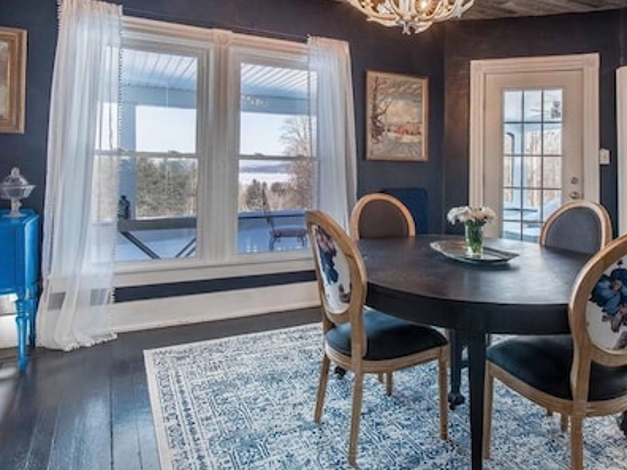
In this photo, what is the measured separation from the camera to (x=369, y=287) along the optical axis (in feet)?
6.23

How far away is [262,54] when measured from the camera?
3852 mm

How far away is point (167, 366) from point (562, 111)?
148 inches

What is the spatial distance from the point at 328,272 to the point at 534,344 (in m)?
0.90

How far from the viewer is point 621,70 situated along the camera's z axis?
3.77 meters

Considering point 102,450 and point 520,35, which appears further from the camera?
point 520,35

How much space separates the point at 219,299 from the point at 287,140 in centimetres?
138

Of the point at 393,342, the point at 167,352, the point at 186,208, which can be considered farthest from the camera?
the point at 186,208

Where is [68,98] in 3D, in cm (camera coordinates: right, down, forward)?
(-157, -90, 333)

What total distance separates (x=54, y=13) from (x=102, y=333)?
2.13 meters

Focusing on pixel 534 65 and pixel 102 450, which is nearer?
pixel 102 450

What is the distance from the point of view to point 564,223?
2488 millimetres

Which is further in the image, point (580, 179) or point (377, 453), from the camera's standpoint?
point (580, 179)

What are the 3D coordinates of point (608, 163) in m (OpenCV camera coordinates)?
(2.63, -0.63, 3.92)

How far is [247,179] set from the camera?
13.0 ft

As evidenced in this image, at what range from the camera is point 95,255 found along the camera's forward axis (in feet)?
11.3

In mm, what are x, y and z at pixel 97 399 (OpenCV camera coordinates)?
(-1045, 799, 2678)

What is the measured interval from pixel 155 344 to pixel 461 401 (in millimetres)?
2008

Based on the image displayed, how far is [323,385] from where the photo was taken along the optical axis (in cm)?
226

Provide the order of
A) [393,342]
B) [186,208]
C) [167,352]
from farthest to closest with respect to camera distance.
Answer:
1. [186,208]
2. [167,352]
3. [393,342]

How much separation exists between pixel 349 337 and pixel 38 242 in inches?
91.7

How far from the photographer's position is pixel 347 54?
13.1 ft

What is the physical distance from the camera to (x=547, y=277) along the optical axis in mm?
1837
